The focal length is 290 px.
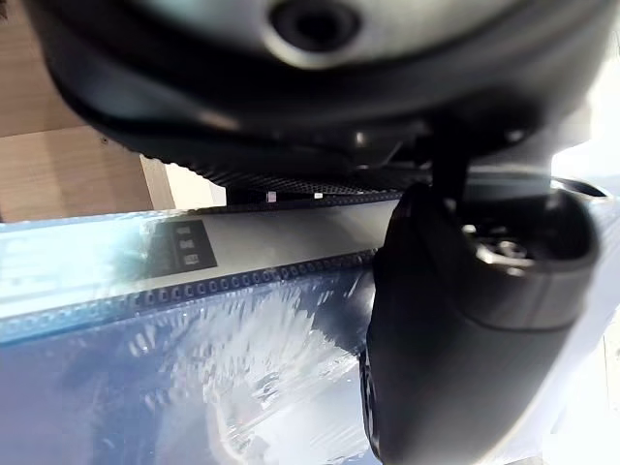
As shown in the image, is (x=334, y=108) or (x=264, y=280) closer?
(x=334, y=108)

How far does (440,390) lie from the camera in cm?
6.4

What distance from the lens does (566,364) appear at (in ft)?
0.323

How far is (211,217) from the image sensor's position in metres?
0.087

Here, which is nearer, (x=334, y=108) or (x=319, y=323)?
(x=334, y=108)

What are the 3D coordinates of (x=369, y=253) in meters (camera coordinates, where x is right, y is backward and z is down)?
(0.013, -0.081, 0.001)

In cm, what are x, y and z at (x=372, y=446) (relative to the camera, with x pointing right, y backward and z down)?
(1.7, -9.8, 6.7)

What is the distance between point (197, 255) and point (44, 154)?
0.674 m

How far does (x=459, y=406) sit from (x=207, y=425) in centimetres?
7.5

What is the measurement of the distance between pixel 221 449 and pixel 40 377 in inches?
2.48

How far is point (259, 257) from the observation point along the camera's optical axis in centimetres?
7.8

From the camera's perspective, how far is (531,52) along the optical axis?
1.51 inches

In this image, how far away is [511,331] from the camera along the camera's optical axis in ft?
0.164

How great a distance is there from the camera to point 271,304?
7.5 cm

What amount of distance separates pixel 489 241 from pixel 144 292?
72 millimetres

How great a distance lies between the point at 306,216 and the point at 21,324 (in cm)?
7.0

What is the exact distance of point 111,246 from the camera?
0.240 ft

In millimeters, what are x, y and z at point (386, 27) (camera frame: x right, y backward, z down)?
(8, -38, -29)

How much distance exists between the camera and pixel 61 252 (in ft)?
0.227

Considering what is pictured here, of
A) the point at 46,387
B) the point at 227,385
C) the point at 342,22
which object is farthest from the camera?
the point at 227,385

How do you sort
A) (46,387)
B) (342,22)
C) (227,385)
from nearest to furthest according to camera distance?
(342,22) < (46,387) < (227,385)

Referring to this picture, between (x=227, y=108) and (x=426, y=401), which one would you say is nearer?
(x=227, y=108)

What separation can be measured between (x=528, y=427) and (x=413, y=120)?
0.107 m
